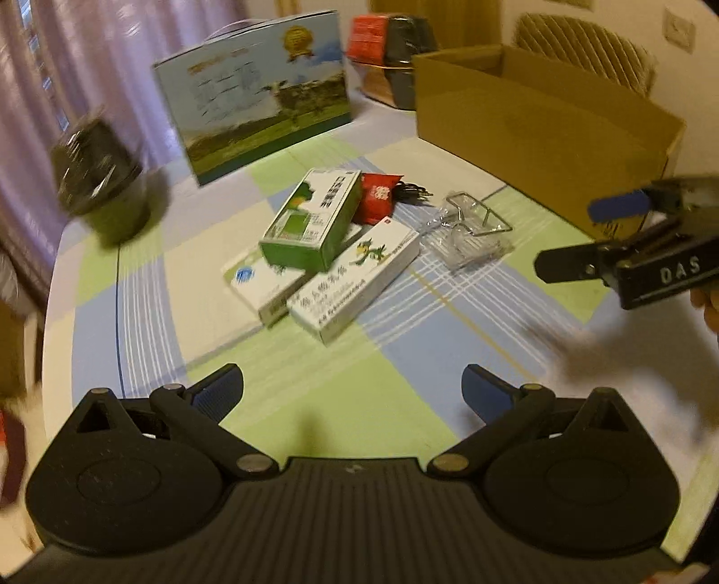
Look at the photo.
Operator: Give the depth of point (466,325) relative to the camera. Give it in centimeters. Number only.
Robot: 25.5
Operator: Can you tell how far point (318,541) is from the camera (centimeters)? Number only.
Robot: 4.1
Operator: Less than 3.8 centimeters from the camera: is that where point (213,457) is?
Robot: No.
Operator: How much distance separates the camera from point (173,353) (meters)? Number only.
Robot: 0.270
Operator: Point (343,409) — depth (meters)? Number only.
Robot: 0.224
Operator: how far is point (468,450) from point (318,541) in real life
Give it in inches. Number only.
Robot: 1.5
